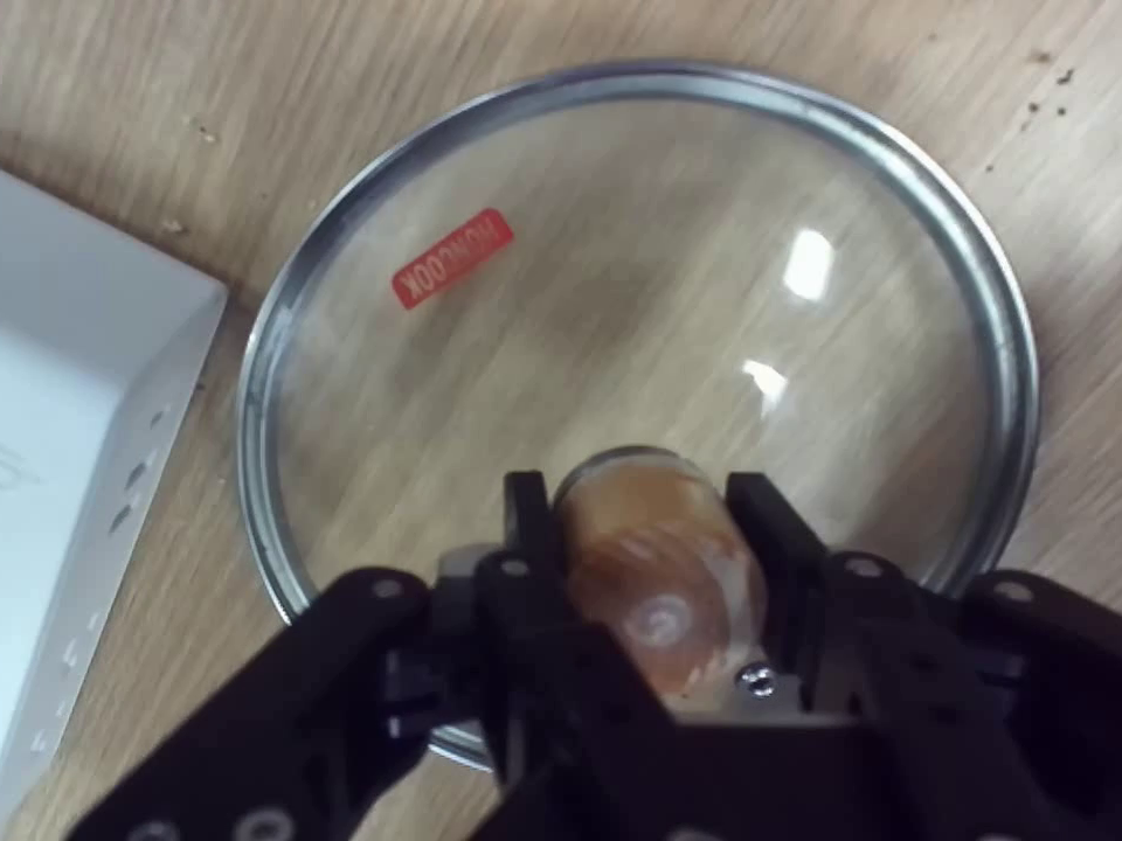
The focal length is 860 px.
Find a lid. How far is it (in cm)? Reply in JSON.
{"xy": [657, 255], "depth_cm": 18.8}
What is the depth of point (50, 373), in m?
0.160
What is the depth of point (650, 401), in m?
0.203
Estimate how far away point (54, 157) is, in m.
0.199
